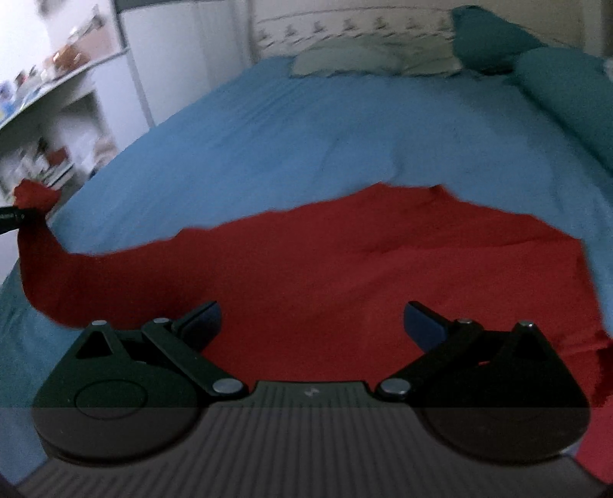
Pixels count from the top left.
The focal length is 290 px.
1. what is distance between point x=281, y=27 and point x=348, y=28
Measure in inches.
13.2
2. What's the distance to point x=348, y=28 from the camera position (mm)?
1038
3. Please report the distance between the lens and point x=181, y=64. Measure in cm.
89.3
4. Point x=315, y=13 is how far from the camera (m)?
1.027
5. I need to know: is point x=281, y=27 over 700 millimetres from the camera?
yes
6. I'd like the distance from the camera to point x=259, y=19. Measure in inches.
43.1
